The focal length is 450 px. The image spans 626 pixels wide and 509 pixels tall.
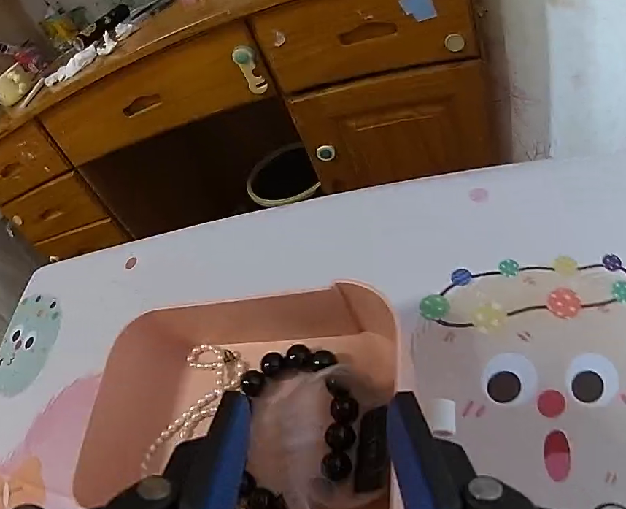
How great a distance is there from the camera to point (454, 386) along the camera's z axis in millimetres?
217

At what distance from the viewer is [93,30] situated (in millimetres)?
929

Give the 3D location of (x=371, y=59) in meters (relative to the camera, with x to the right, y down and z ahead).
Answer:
(0.091, -0.313, 0.664)

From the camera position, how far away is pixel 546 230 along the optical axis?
0.258 meters

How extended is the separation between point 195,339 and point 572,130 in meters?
0.367

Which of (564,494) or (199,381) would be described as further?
(199,381)

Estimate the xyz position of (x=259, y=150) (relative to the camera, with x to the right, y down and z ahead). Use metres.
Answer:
(-0.163, -0.317, 1.334)

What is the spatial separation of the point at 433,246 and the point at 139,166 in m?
0.981

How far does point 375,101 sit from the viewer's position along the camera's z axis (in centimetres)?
72.3

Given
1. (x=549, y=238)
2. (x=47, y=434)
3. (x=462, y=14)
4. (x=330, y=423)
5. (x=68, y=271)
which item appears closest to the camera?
(x=330, y=423)

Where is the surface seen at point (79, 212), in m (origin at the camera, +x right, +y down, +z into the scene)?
(-0.565, -0.109, 0.979)

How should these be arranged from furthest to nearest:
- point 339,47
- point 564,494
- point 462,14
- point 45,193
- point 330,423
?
point 45,193 > point 339,47 > point 462,14 > point 330,423 > point 564,494

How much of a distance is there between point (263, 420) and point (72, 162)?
853 mm

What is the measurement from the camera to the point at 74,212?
0.976 metres

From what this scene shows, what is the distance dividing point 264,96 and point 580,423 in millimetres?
690

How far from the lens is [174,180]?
122.0 centimetres

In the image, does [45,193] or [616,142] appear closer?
[616,142]

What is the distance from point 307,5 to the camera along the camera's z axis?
1.965 feet

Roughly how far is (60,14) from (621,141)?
4.551 feet

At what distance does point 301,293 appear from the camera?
0.231 meters

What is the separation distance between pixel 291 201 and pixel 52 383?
2.546 ft

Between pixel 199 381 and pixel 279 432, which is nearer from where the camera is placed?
pixel 279 432

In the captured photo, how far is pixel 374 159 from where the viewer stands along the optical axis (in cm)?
81.4
